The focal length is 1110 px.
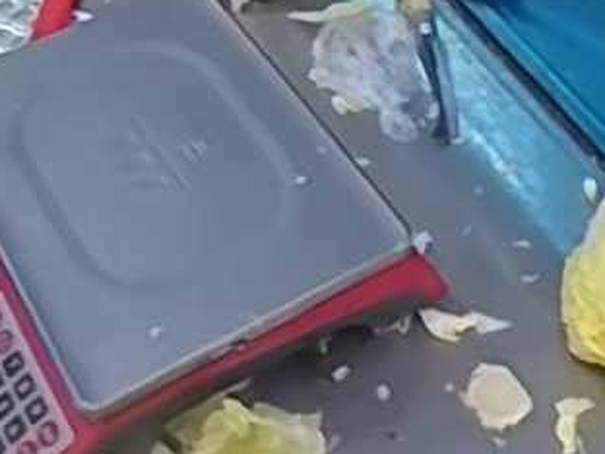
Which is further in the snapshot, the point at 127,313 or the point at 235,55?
the point at 235,55

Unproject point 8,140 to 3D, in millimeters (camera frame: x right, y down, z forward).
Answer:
(-189, -56, 721)

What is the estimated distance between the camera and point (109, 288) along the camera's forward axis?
66.4cm

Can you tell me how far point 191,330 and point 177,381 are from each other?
1.14 inches

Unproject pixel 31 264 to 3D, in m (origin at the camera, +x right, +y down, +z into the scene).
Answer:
(-0.164, 0.022, 0.685)

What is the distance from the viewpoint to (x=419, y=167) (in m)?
0.838

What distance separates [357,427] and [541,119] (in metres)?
0.301

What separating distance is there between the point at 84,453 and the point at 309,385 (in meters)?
0.157

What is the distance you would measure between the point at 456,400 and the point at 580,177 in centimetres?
21.7

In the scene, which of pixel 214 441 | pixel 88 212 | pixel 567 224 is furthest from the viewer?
pixel 567 224

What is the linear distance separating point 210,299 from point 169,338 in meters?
0.034

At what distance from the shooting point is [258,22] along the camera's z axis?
0.966m

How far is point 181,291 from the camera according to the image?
656 millimetres

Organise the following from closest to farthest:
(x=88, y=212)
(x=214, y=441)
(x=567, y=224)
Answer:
(x=214, y=441)
(x=88, y=212)
(x=567, y=224)

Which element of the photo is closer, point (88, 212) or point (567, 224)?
point (88, 212)

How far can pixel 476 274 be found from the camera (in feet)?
2.556

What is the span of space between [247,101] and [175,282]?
0.472 ft

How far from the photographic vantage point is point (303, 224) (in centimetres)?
67.9

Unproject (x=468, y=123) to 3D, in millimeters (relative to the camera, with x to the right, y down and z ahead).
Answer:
(130, -81, 861)

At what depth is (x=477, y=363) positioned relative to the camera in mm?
730

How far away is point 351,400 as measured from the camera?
72.0 cm

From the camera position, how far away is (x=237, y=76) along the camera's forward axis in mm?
747

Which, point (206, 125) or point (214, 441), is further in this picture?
point (206, 125)
